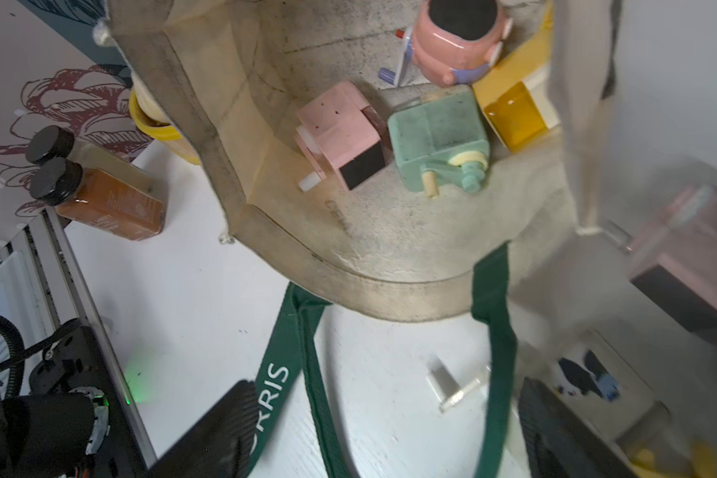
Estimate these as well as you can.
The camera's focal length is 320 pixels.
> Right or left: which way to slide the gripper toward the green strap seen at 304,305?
left
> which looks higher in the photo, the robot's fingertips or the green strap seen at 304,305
the green strap seen at 304,305
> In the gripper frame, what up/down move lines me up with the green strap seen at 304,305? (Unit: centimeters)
9.7 cm down
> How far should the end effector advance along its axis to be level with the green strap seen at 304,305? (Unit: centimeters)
approx. 14.7 cm
